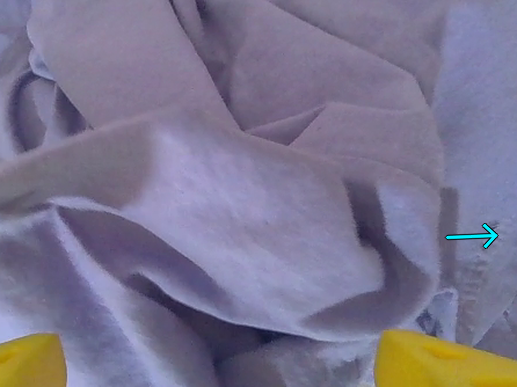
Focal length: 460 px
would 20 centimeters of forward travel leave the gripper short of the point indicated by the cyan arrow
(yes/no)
no
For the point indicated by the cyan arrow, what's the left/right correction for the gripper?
right: 11.1 centimeters
